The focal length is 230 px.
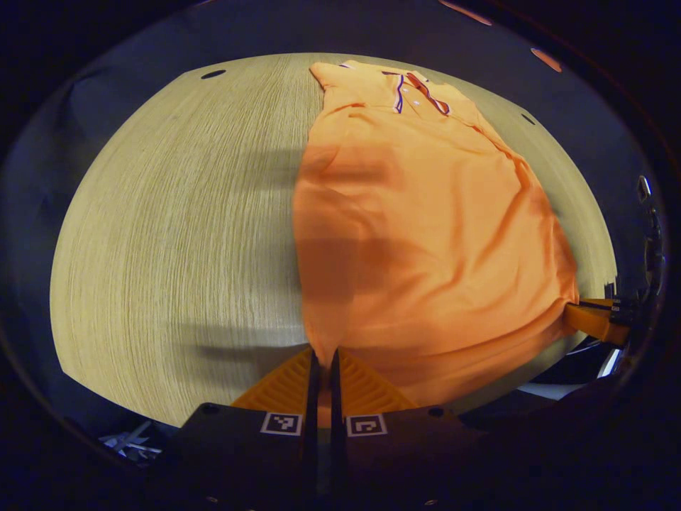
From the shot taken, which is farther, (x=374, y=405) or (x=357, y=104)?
(x=357, y=104)

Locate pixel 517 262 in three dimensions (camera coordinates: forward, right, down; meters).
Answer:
(0.174, 0.176, 0.006)

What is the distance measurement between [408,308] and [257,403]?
115mm

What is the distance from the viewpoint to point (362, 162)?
0.595 ft

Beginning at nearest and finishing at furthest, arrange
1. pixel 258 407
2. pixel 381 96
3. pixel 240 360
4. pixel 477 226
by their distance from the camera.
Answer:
pixel 258 407, pixel 240 360, pixel 477 226, pixel 381 96

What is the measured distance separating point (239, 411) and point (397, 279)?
0.13 metres

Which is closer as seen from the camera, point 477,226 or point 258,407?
point 258,407

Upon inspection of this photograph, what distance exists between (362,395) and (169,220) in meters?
0.20

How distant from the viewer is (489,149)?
0.753 feet

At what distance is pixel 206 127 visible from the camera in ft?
0.64

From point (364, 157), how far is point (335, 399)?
0.20 m

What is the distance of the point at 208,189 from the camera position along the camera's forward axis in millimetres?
164

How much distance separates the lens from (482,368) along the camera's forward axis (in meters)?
0.14

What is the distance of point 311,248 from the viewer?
0.15 m

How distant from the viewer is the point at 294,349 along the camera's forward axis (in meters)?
0.13

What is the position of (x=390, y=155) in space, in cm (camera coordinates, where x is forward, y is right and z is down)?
(18.9, 4.8, -10.5)

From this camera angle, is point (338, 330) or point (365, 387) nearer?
point (365, 387)

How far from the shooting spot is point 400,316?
14.6 centimetres

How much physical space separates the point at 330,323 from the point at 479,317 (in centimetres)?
12.2

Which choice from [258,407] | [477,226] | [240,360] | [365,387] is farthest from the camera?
[477,226]

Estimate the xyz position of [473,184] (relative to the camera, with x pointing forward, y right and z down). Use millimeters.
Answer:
(194, 138, -83)

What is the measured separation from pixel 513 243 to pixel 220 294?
261mm

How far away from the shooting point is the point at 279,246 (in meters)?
0.15
